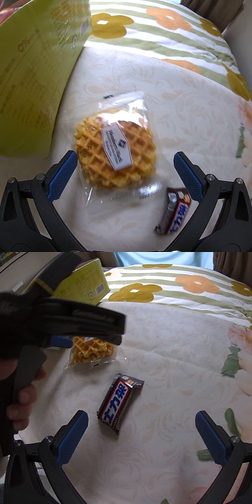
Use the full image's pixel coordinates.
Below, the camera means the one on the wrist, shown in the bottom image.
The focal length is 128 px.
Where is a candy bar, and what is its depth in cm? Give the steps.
Position in the image: (119, 402)
Endpoints: (105, 395), (127, 406)
Span in pixels = √((127 - 105)² + (406 - 395)²) = 25 px
Physical span ≈ 3.0 cm
Depth = focal length · physical span / span in pixels = 128 · 3.0 / 25 = 15.4 cm
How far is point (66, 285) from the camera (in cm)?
16.6
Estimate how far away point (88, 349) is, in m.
0.185
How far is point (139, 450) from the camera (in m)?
0.135
